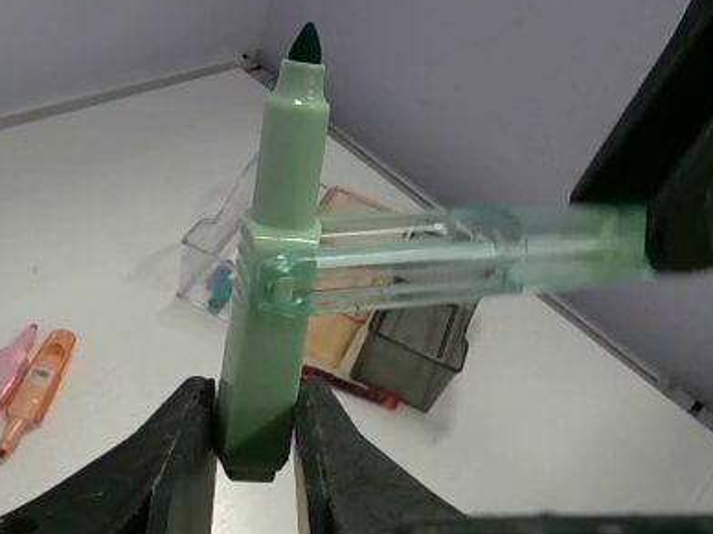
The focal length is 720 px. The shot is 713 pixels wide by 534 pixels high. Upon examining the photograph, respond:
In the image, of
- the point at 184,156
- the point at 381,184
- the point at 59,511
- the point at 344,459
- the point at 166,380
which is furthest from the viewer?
the point at 381,184

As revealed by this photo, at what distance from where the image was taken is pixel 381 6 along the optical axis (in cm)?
84.5

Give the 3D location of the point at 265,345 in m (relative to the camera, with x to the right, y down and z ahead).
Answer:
(-0.015, 0.013, 0.119)

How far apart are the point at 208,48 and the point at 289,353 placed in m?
0.85

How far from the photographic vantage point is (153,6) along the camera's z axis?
2.591 ft

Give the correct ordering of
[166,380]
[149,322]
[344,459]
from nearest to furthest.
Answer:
1. [344,459]
2. [166,380]
3. [149,322]

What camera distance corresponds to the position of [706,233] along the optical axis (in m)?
0.13

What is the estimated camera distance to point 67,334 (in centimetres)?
52.7

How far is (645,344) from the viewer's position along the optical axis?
790 millimetres

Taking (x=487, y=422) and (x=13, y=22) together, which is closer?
(x=487, y=422)

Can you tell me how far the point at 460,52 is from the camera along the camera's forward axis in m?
0.81

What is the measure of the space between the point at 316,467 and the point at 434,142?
0.79m

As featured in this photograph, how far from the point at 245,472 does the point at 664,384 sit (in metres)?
0.72

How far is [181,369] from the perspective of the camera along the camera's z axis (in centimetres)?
55.3

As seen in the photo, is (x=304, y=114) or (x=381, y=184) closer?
(x=304, y=114)

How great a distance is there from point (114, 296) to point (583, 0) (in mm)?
511

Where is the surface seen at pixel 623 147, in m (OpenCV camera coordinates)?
(0.053, -0.023, 0.150)

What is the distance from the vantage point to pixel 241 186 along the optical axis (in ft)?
2.44

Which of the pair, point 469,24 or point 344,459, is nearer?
point 344,459

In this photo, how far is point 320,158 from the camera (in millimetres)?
116

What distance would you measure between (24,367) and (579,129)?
1.870 ft

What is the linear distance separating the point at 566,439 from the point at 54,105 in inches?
23.90

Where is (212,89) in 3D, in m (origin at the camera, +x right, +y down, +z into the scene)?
(-0.175, -0.215, 0.868)
